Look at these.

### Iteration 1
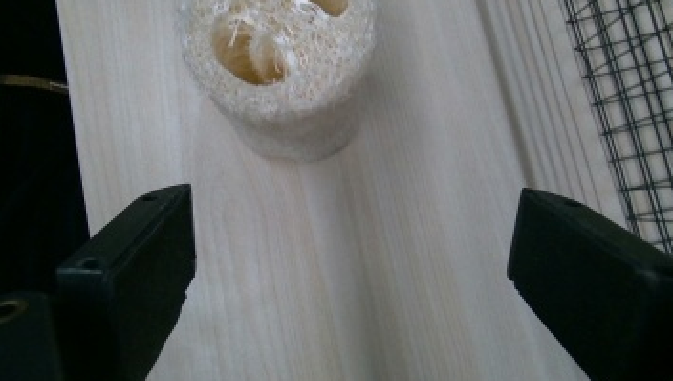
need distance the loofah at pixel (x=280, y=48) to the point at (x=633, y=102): 0.169 m

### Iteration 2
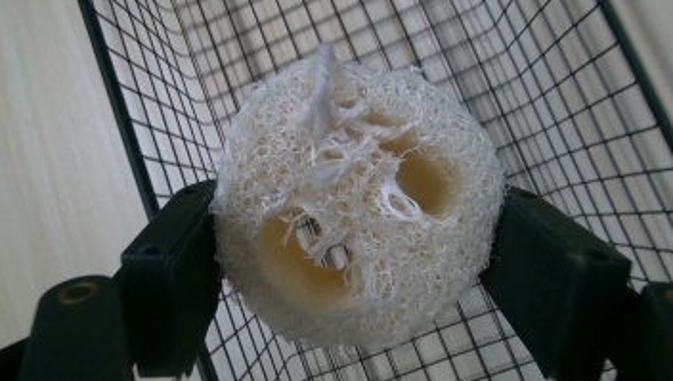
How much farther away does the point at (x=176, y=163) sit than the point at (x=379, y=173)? 0.131 m
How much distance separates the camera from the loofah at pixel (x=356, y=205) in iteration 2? 0.072 m
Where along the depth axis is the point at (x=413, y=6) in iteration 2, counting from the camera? 0.199 m
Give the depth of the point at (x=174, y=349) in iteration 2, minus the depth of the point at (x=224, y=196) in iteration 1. -0.126 m
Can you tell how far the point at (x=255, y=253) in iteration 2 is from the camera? 0.074 m
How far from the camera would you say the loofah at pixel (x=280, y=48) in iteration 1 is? 0.122 m
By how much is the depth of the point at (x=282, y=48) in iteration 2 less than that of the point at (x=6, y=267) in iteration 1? 0.078 m
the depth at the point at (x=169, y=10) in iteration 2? 0.211 m
